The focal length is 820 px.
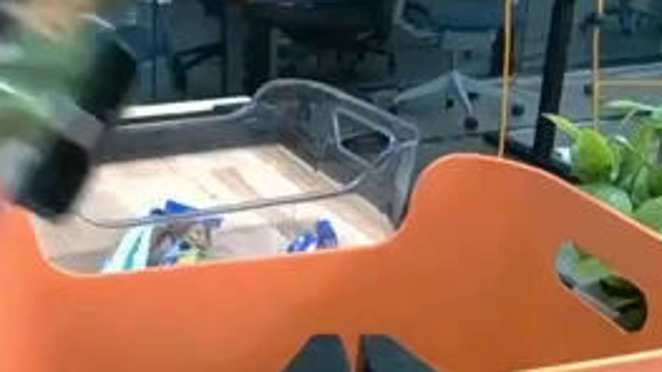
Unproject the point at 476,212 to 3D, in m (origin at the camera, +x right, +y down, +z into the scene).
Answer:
(0.070, 0.013, 0.405)

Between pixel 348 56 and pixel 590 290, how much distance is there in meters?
3.237

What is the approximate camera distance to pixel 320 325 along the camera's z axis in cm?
41.6

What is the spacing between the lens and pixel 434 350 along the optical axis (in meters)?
0.422

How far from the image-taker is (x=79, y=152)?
0.244 m

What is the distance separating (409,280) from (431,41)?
337.2cm

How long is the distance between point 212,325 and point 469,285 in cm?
12.8

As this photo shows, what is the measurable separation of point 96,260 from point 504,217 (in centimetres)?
28.8

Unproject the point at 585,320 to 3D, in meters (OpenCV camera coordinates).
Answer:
(0.105, 0.057, 0.347)

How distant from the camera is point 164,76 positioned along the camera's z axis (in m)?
3.347

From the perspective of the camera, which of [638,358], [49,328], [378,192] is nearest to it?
[638,358]

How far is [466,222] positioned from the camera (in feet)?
1.338

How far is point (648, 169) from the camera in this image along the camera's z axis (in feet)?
1.269

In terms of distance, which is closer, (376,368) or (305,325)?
(376,368)

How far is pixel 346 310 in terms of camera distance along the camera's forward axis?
419 millimetres

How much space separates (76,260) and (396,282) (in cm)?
24.2

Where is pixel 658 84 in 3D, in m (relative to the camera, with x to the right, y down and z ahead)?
(1.758, -0.546, 4.571)

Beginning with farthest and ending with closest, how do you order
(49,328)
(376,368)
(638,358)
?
(49,328) → (638,358) → (376,368)

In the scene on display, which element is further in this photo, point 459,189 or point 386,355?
point 459,189

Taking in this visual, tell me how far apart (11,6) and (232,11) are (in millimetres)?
2787

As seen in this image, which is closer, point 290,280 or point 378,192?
point 290,280

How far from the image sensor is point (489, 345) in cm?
40.0

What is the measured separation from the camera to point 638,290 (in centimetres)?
34.2
